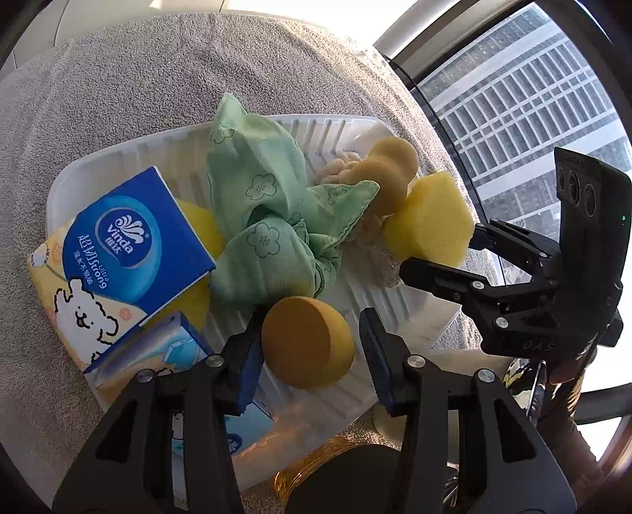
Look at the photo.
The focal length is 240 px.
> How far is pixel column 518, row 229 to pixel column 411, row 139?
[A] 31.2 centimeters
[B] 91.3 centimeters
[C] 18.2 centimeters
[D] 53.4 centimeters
C
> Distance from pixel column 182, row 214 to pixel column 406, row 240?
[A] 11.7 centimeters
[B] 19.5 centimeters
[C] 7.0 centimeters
A
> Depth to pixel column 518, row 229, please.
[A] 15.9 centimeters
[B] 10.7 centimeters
A
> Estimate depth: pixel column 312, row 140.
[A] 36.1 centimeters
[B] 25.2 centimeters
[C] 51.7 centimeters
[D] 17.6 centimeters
D
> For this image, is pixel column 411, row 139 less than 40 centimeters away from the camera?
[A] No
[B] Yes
B
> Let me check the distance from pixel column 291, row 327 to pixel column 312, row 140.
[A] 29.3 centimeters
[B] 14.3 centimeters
B
